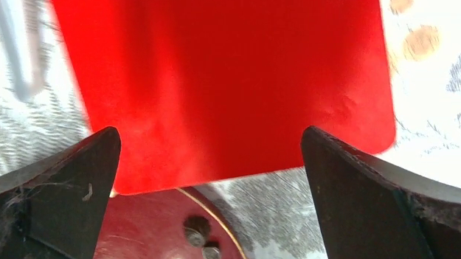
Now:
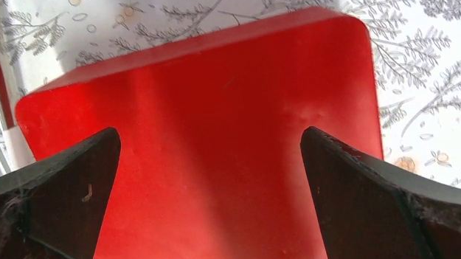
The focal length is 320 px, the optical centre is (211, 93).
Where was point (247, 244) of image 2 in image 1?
[237, 6]
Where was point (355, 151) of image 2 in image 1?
on the gripper
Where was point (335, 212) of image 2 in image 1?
on the gripper
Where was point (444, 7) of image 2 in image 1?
out of view
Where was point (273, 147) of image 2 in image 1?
out of view
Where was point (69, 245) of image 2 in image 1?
on the gripper
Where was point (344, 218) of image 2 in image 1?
on the gripper
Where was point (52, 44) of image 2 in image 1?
out of view
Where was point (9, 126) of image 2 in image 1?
out of view
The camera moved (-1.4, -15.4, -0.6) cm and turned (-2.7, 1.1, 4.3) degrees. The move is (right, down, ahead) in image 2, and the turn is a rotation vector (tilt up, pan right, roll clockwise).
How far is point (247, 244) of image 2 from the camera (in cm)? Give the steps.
Same point in image 1: (237, 6)
Lens distortion: small
With the camera's turn undone = (237, 6) rotated by (2.7, -1.1, -4.3) degrees = (224, -12)
Disparity in y = -12 − 244 = -256 px
Pixels from centre = -12 − 93 = -105 px
Depth = (focal length × move down − pixels from centre × move ahead) ÷ disparity = (320 × (-15.4) − (-105) × (-0.6)) ÷ (-256) = (-4928 − 63) ÷ (-256) = -4991 ÷ (-256) = 19.5 cm
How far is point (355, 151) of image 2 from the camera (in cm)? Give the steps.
Same point in image 1: it moves with the camera, so can't triangulate
Estimated depth ≈ 10.7 cm
